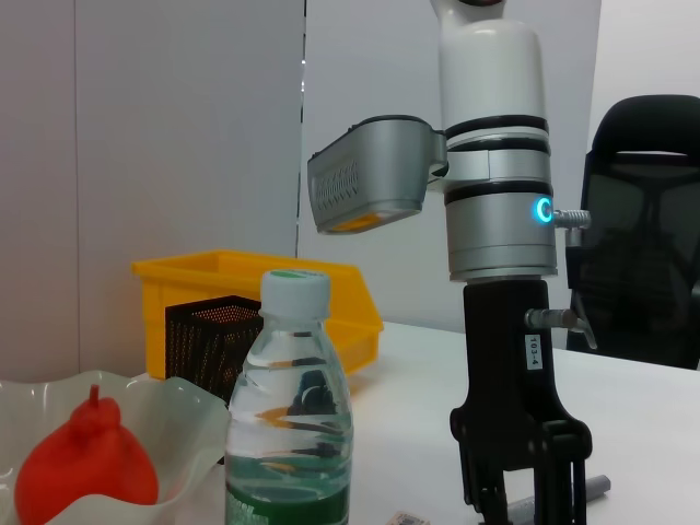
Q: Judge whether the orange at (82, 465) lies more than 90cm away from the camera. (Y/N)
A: N
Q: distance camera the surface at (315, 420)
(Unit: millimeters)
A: 288
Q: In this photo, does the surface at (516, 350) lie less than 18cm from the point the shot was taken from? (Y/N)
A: N
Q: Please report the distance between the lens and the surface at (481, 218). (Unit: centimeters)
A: 35.8
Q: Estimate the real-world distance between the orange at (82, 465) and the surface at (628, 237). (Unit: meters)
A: 2.157
